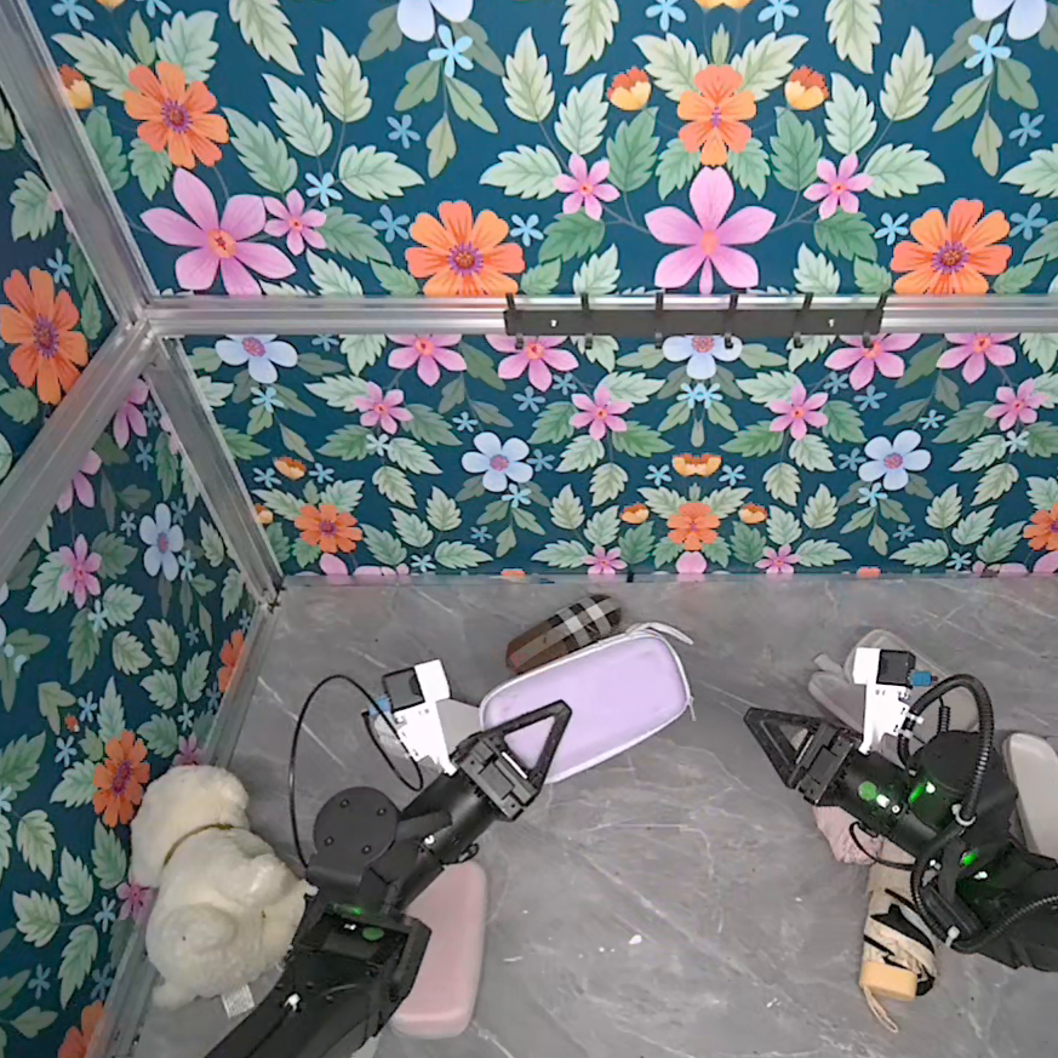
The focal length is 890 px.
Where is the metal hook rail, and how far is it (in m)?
(583, 322), 0.936 m
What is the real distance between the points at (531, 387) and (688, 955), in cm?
66.1
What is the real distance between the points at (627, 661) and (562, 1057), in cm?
39.3
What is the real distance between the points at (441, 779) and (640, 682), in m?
0.181
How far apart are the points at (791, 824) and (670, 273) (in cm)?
60.7
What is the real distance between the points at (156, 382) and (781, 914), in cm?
89.9
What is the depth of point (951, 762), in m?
0.649
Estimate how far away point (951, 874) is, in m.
0.669
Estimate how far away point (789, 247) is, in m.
0.907
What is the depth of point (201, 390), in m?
1.041
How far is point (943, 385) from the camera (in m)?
1.038
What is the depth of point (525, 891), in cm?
94.9
